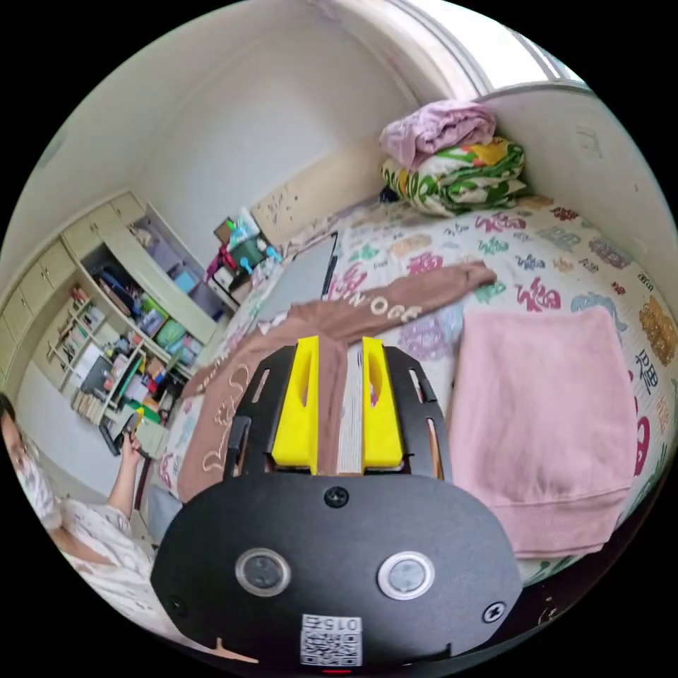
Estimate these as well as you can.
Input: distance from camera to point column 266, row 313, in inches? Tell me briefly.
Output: Looking through the camera, point column 266, row 313 is about 38.9 in away.
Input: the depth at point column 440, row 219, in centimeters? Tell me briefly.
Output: Seen from the camera, point column 440, row 219 lies at a depth of 78.2 cm.
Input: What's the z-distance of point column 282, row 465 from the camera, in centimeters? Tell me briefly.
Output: The distance between the lens and point column 282, row 465 is 6.0 cm.
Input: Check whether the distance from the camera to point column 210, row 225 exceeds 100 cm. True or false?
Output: True
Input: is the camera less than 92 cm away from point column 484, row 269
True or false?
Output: True
